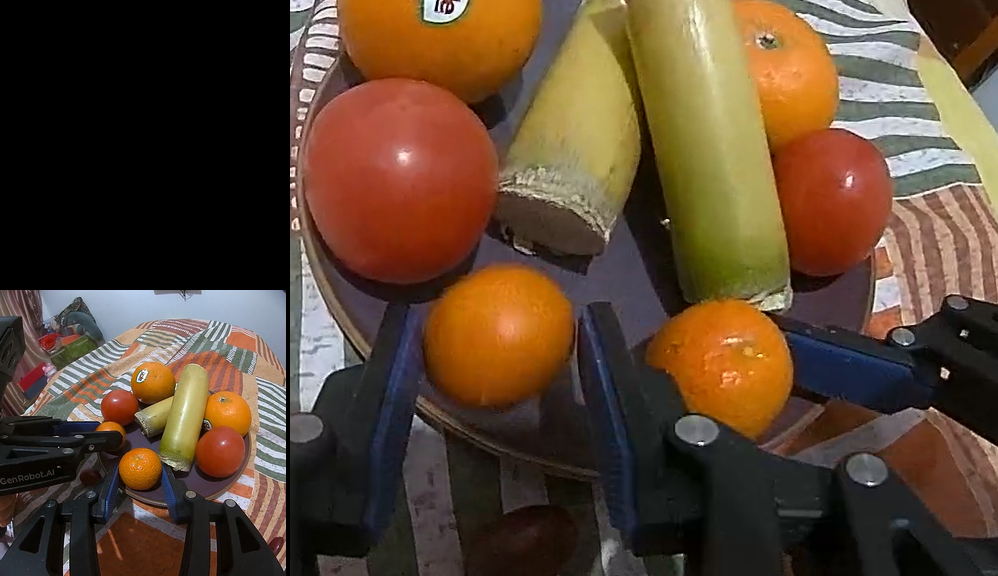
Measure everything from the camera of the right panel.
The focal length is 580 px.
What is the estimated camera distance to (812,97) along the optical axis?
18.4 cm

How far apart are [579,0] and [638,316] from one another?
0.124 m

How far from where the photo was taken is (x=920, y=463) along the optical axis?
0.197 meters

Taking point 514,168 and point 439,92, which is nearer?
point 439,92

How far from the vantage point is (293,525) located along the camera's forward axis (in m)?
0.057

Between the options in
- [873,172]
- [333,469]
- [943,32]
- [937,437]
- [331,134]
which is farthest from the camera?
[943,32]

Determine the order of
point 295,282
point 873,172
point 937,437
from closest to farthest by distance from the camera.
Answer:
point 295,282 < point 873,172 < point 937,437

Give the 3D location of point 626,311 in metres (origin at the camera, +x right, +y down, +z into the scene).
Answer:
(-0.005, 0.007, 0.170)

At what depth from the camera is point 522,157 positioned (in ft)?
0.473

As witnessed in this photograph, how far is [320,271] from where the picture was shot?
4.91 inches

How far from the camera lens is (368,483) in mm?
71

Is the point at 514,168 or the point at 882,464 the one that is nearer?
the point at 882,464

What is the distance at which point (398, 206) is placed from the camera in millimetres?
111

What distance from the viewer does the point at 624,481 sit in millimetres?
81

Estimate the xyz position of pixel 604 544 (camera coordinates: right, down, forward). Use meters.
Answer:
(-0.007, 0.068, 0.142)

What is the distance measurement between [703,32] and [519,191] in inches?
2.63

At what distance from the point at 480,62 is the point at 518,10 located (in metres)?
0.020

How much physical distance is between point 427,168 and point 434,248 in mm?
18

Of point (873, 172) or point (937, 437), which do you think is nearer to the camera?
point (873, 172)

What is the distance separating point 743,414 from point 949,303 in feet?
0.257

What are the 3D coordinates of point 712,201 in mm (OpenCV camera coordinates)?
(18, -22, 152)

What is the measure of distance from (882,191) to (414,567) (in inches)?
6.62

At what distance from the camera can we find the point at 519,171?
0.141m
